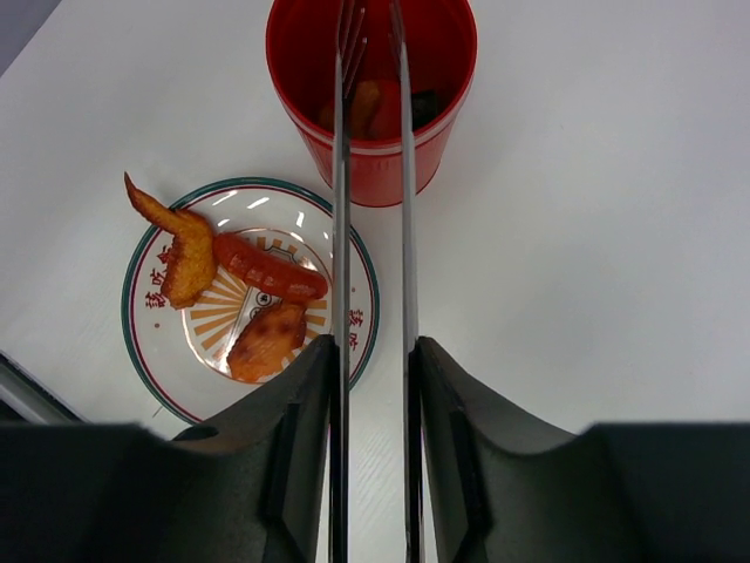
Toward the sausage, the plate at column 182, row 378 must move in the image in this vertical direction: up.
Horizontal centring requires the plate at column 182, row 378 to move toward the right.
